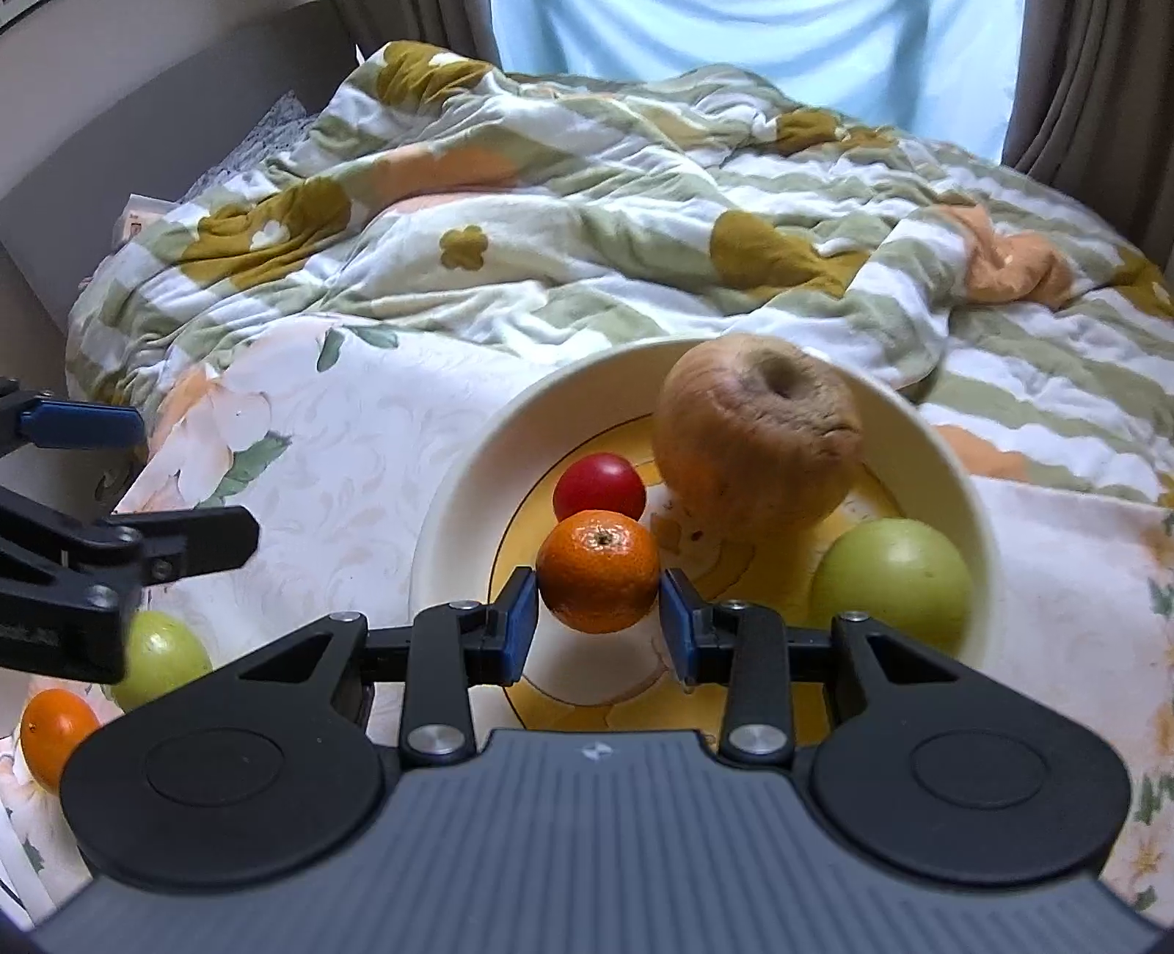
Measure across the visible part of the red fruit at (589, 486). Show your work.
Physical size ≈ 3.1 cm
Edges: (554, 487), (645, 486)
Size in the image = sqrt((645 - 554)^2 + (487 - 486)^2) = 91 px
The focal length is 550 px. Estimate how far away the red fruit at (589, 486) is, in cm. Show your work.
Distance = focal length * physical size / size in the image = 550 * 3.1 / 91 = 18.7 cm
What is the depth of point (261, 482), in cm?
24.2
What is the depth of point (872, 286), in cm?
45.4
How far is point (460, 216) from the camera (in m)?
0.628
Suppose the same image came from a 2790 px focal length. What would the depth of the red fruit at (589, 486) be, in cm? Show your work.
Distance = focal length * physical size / size in the image = 2790 * 3.1 / 91 = 95.0 cm
